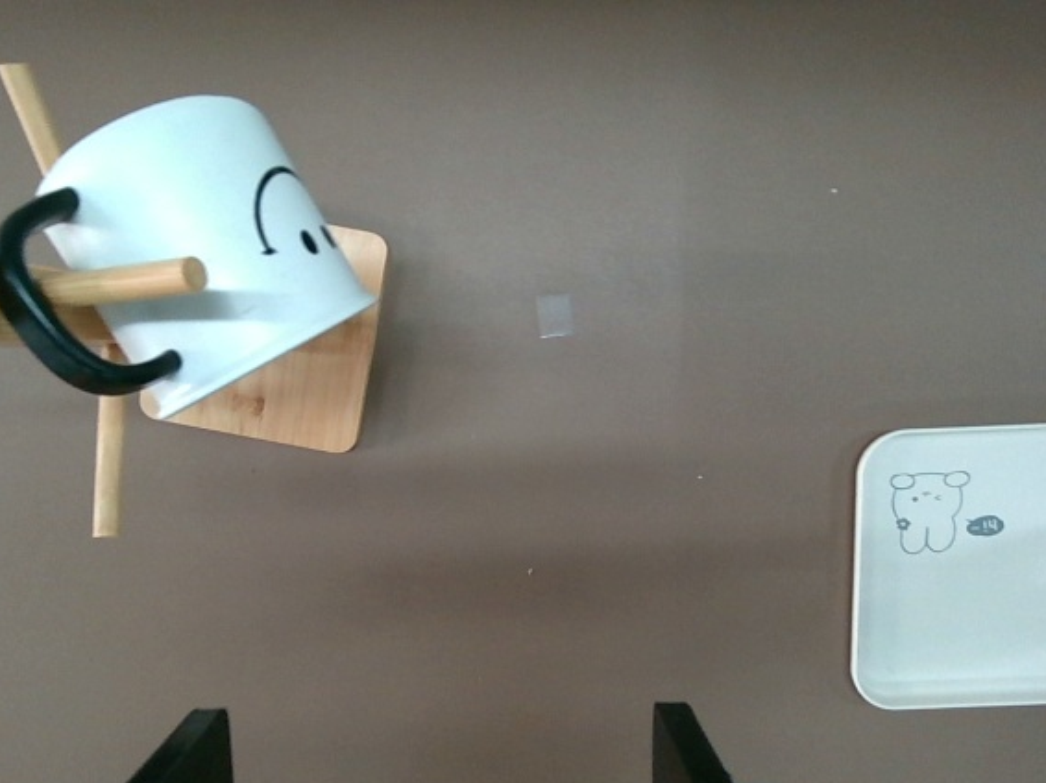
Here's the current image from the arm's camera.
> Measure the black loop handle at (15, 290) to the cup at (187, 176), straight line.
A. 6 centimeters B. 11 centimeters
A
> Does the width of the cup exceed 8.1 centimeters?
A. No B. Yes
B
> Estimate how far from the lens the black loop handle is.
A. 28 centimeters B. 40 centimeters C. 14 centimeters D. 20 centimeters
D
